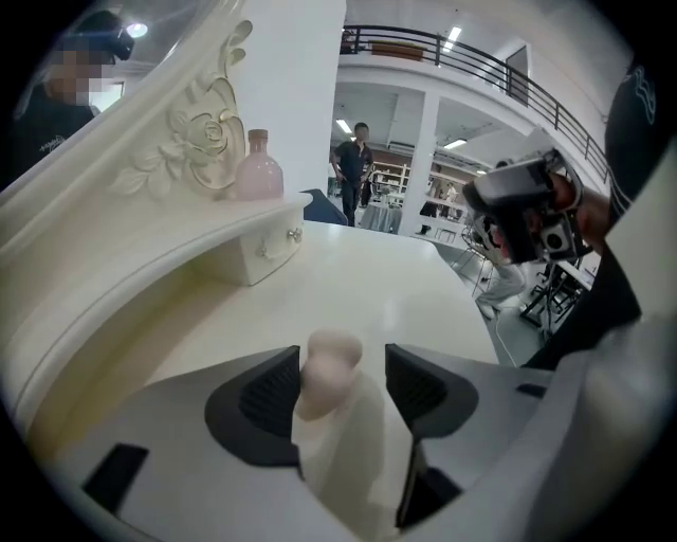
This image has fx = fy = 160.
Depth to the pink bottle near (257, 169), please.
Close to 0.195 m.
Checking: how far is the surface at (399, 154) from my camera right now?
3.894 m or so.
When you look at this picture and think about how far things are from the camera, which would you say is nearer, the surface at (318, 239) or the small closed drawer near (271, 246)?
That's the small closed drawer near (271, 246).
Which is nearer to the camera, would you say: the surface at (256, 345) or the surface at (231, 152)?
Looks like the surface at (256, 345).
